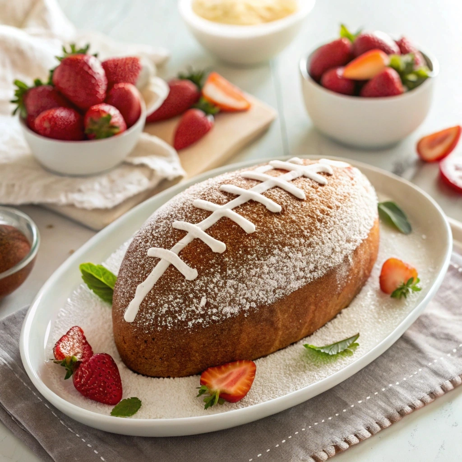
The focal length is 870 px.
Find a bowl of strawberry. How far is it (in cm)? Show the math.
Location: (367, 89)
Endpoints: (302, 89), (433, 87)
Size in the image = √((433 - 302)² + (89 - 87)²) = 131 px
Physical size ≈ 12.6 cm
Distance from the camera = focal length × physical size / size in the image = 870 × 12.6 / 131 = 83.7 cm
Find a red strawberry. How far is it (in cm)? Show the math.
Location: (37, 99)
Endpoints: (12, 100), (70, 103)
Size in the image = √((70 - 12)² + (103 - 100)²) = 58 px
Physical size ≈ 5.3 cm
Distance from the camera = focal length × physical size / size in the image = 870 × 5.3 / 58 = 79.5 cm
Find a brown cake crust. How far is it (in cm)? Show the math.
Location: (251, 255)
Endpoints: (114, 340), (375, 212)
Size in the image = √((375 - 114)² + (340 - 212)²) = 291 px
Physical size ≈ 21.3 cm
Distance from the camera = focal length × physical size / size in the image = 870 × 21.3 / 291 = 63.7 cm
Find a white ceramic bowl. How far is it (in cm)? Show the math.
Location: (366, 111)
Endpoints: (307, 110), (427, 111)
Size in the image = √((427 - 307)² + (111 - 110)²) = 120 px
Physical size ≈ 11.8 cm
Distance from the camera = focal length × physical size / size in the image = 870 × 11.8 / 120 = 85.5 cm
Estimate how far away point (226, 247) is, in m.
0.631
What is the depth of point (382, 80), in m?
0.816
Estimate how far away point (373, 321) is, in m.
0.665
